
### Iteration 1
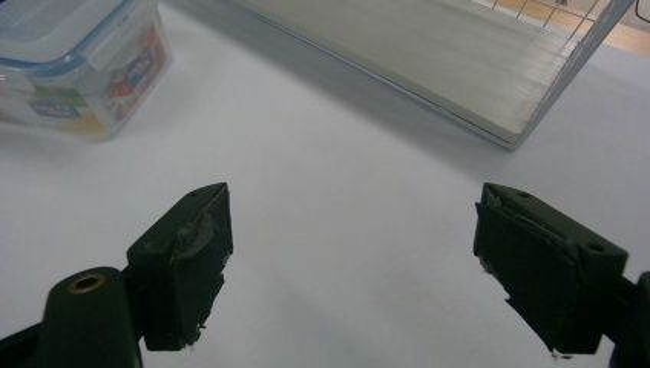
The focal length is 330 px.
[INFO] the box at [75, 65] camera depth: 18 centimeters

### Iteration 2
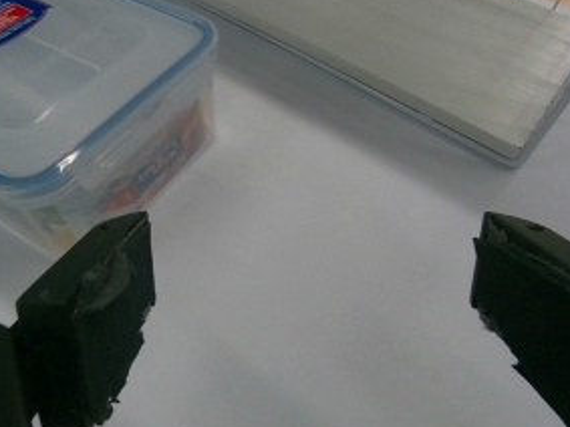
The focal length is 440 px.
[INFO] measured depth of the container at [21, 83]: 17 centimeters
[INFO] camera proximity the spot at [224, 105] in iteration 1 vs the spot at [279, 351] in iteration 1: the spot at [279, 351] in iteration 1

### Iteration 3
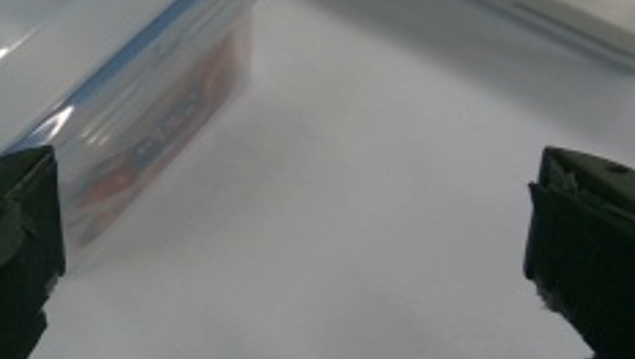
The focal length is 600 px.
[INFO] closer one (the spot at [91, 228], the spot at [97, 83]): the spot at [97, 83]
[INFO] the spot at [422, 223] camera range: 20 centimeters
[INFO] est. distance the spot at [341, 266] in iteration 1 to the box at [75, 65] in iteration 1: 19 centimeters
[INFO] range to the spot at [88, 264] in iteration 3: 18 centimeters

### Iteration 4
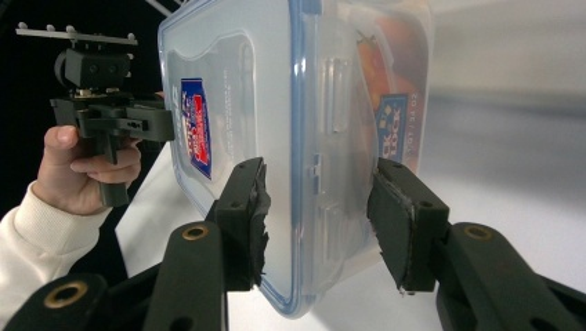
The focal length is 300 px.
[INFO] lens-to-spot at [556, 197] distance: 13 centimeters
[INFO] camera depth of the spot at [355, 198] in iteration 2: 24 centimeters
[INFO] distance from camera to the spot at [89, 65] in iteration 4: 25 centimeters
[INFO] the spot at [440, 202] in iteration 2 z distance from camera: 24 centimeters
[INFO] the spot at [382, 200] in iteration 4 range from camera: 9 centimeters
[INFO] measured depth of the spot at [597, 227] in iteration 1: 21 centimeters
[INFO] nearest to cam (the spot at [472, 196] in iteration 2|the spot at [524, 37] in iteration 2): the spot at [472, 196] in iteration 2
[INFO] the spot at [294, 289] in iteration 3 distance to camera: 19 centimeters
